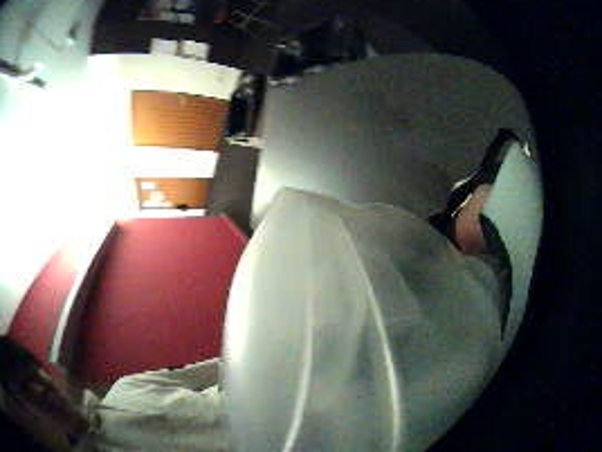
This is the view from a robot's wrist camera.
How much more depth does the spot at pixel (102, 297) have than the spot at pixel (313, 100)? Roughly is fine. -> 30cm
How much more depth does the spot at pixel (158, 270) have than the spot at pixel (342, 145)? Roughly is fine. -> 91cm
How much more depth does the spot at pixel (214, 160) have than the spot at pixel (351, 165)? Roughly is fine. -> 275cm
